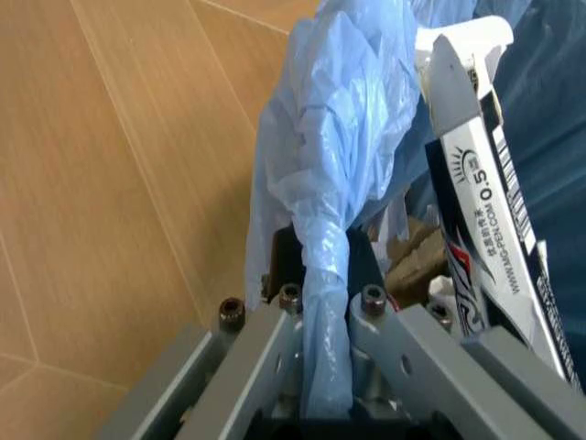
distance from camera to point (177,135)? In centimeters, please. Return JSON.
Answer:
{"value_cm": 37.6}
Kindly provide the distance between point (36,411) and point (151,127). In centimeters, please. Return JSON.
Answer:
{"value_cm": 24.9}
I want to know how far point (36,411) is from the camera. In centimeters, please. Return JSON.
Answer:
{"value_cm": 27.5}
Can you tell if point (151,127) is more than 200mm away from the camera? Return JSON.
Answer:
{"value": true}
